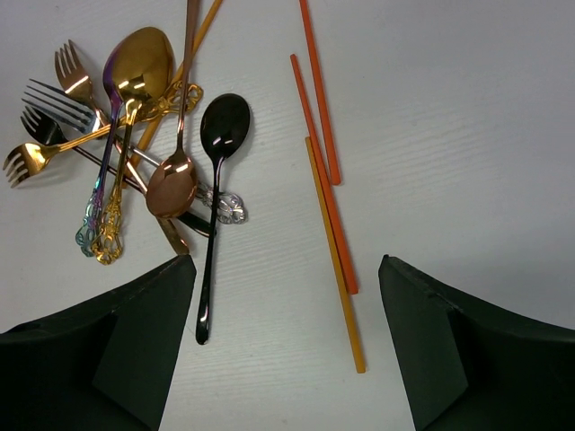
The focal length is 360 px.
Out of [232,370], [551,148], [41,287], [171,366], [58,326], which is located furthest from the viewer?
[41,287]

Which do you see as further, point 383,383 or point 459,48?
point 383,383

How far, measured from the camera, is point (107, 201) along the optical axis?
0.994 ft

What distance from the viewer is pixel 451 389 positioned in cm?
8.2

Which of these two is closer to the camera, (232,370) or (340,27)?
(340,27)

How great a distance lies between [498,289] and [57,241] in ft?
1.207

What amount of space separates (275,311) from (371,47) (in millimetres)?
214

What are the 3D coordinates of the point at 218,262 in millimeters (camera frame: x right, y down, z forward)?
(-54, 40, 292)

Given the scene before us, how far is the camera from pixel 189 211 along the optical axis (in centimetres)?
29.2

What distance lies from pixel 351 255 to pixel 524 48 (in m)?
0.185

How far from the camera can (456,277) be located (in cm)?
25.8

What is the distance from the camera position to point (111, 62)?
274mm

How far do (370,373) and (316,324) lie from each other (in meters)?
0.056

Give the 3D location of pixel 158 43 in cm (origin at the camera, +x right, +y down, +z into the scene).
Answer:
(-10.0, -13.6, 27.9)

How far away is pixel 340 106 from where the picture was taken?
0.263 m

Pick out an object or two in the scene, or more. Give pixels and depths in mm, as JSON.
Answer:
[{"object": "tabletop", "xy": [468, 135], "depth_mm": 248}, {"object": "black spoon", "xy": [223, 130], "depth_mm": 268}]

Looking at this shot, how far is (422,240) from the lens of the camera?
26.0cm

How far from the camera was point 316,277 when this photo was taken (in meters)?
0.278
